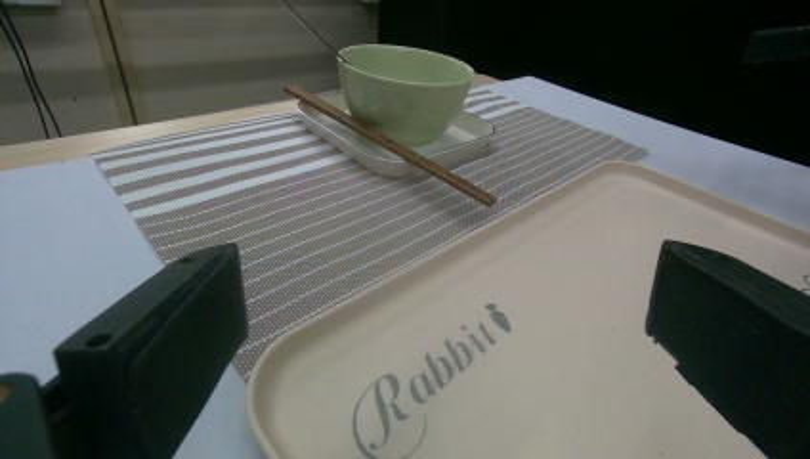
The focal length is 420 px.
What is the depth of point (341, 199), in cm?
29.5
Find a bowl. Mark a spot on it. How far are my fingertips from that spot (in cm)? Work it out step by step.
Where the fingertips would meet: at (443, 253), depth ≈ 11.2 cm
Bowl: at (405, 83), depth ≈ 31.2 cm
Forward = object depth − fingertip depth = 31.2 − 11.2 = 20.0 cm
Right of the fingertips ≈ -0.9 cm
Down from the fingertips ≈ -11.6 cm
Total distance = √(forward² + right² + down²) = √(20.0² + (-0.9)² + (-11.6)²) = 23.1 cm
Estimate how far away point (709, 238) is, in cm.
30.8
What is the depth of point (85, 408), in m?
0.051
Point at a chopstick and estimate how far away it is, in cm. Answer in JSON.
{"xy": [297, 90], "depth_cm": 39.7}
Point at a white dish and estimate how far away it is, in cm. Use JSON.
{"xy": [459, 146], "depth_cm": 35.6}
